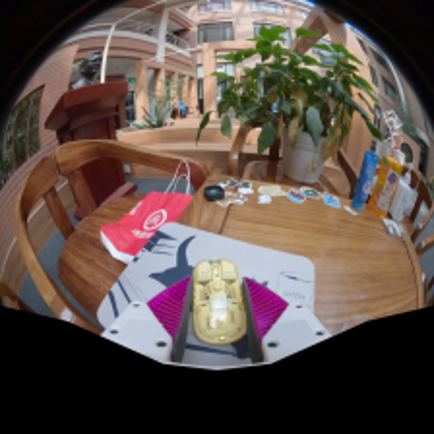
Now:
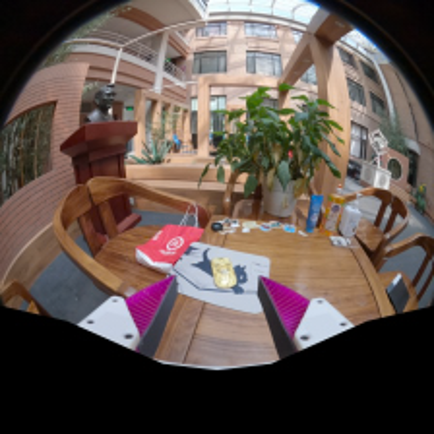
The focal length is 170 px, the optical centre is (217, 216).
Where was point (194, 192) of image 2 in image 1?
[198, 153]
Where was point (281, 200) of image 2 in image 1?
[307, 161]
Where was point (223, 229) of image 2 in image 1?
[225, 197]
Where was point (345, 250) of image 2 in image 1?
[400, 242]
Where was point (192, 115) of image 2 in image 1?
[199, 82]
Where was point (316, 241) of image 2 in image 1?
[369, 224]
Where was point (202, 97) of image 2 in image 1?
[208, 62]
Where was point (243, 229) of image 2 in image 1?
[259, 198]
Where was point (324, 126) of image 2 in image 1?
[354, 81]
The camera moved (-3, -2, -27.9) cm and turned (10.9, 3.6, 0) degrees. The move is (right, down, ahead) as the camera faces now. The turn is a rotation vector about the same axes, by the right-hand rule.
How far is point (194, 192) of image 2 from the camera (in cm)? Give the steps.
Match in image 1: (198, 153)
Lens distortion: small
With the camera's turn undone = (198, 153) rotated by (-10.9, -3.6, 0) degrees = (188, 187)
Parallax in x = 188 - 194 = -6 px, too small to triangulate
Estimated depth: about 178.0 cm
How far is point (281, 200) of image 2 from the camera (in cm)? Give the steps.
Match in image 1: (307, 161)
Lens distortion: too large to triangulate
Estimated depth: about 103.3 cm
